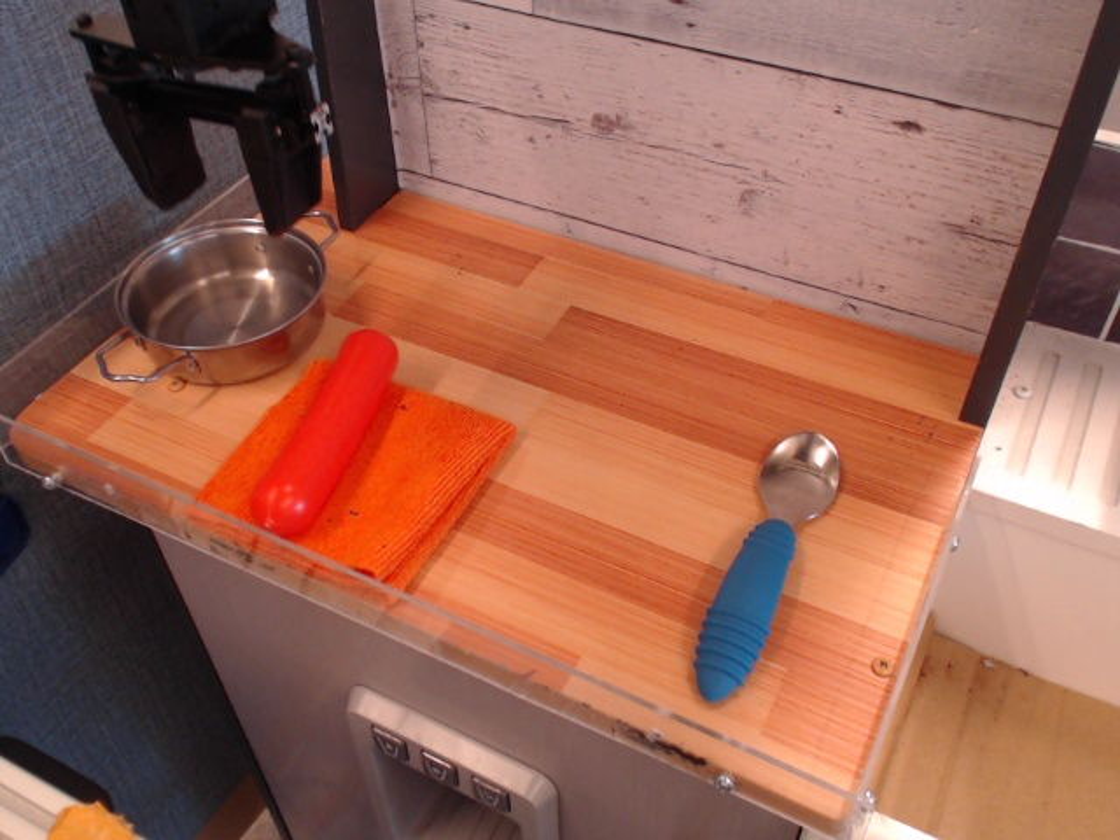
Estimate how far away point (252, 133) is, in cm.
36.1
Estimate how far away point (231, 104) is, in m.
0.370
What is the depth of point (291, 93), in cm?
35.8
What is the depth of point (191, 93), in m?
0.379
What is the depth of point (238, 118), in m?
0.361
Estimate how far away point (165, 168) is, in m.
0.408
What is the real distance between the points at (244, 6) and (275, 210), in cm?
7.0
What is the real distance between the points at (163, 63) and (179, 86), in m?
0.025
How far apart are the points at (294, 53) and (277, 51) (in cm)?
0.7
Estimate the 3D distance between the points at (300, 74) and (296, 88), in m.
0.005
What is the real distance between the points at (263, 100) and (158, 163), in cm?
6.9
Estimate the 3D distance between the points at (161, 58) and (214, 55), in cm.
1.8
